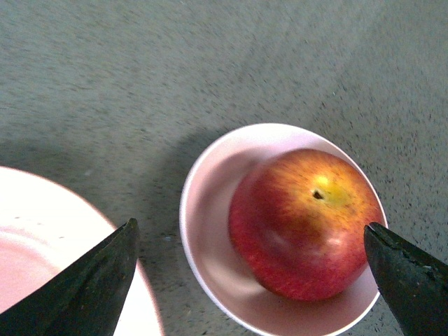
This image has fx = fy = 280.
Input: How much farther forward along the approach axis is the apple at <301, 224> than the fingertips?
(A) 1.2 inches (B) 0.7 inches
Output: B
Input: Which way should I jog the tool to line it up with the apple at <301, 224>, left or right?
(A) right (B) left
Output: A
